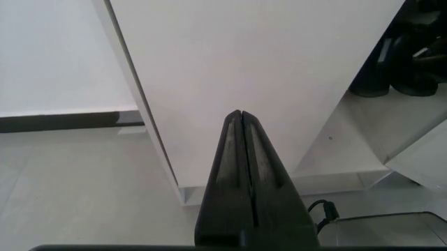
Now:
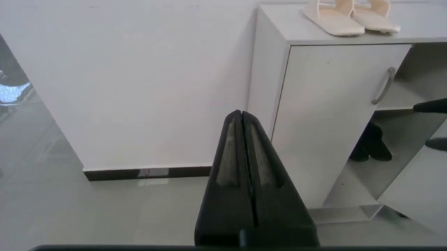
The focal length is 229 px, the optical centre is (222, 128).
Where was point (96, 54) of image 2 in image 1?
out of view
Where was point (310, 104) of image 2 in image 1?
out of view
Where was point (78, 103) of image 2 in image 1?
out of view
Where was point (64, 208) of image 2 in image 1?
out of view
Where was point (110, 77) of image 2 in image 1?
out of view
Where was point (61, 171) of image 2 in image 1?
out of view
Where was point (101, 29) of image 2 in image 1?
out of view
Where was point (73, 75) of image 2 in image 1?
out of view
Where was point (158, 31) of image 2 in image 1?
out of view
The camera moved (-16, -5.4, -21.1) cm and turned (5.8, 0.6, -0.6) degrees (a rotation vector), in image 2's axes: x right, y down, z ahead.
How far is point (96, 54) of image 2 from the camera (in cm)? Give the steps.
Same point in image 1: out of view, so can't triangulate
Depth by eye ≈ 49.5 cm
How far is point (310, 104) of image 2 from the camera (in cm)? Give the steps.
Same point in image 1: out of view, so can't triangulate
Depth by eye ≈ 39.5 cm
